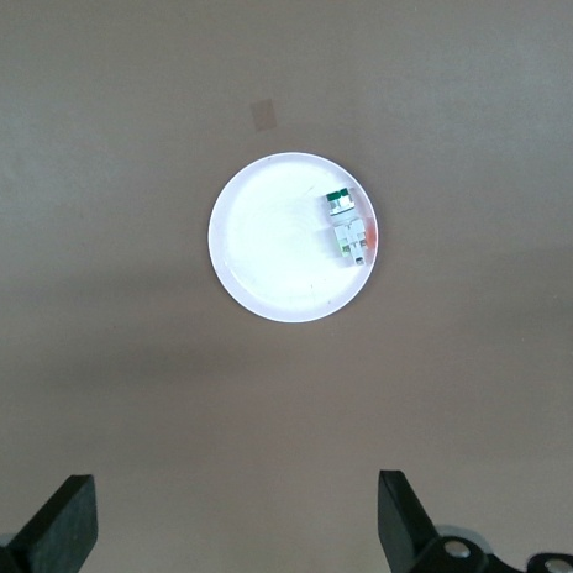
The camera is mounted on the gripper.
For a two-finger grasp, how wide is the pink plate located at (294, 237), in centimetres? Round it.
about 19 cm

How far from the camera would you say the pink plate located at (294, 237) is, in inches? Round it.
about 21 in

